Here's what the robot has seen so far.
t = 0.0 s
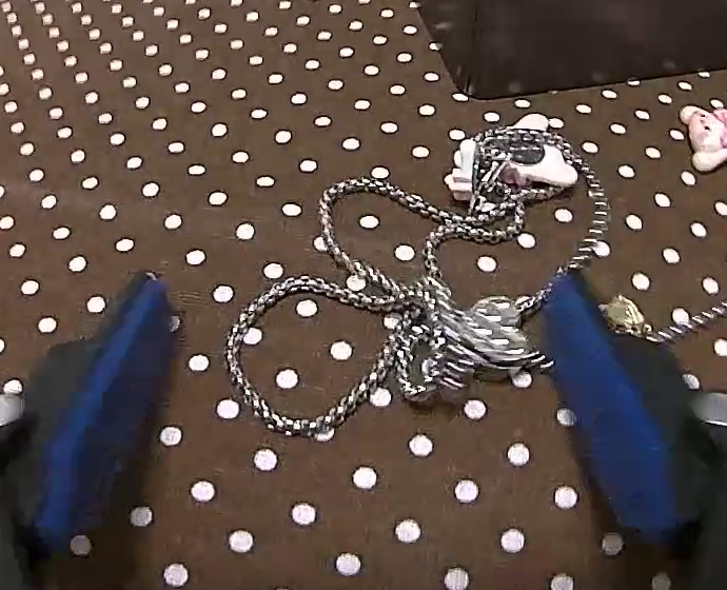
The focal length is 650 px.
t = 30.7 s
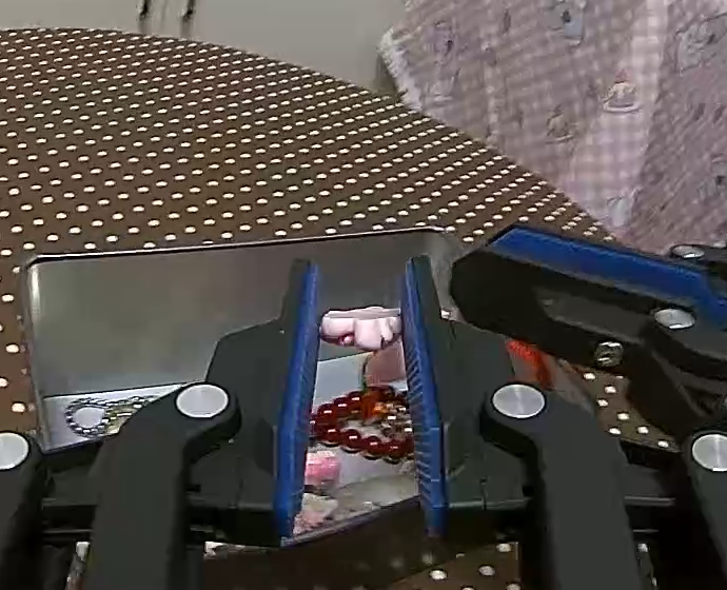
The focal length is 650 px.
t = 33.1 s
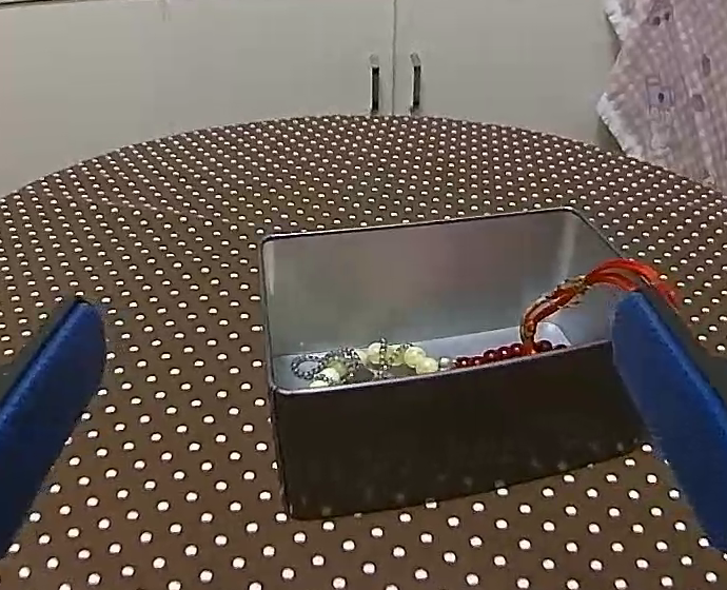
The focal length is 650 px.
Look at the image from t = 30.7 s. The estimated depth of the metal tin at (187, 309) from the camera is 20 cm.
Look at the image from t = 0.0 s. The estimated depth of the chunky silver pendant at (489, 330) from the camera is 12 cm.
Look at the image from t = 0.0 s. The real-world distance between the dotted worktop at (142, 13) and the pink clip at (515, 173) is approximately 14 cm.
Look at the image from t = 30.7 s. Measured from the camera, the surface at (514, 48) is 92 cm away.
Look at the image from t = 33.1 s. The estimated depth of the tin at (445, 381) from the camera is 20 cm.
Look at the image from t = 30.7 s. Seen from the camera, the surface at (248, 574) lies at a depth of 13 cm.
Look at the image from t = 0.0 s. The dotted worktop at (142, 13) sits 19 cm from the camera.
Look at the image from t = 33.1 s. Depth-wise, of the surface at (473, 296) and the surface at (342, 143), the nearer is the surface at (473, 296).
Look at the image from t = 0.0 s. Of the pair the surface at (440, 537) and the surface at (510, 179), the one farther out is the surface at (510, 179).
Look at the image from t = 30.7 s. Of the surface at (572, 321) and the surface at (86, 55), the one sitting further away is the surface at (86, 55).
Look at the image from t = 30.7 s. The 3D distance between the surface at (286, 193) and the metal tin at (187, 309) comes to 15 cm.
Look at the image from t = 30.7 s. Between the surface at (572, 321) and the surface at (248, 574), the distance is 8 cm.
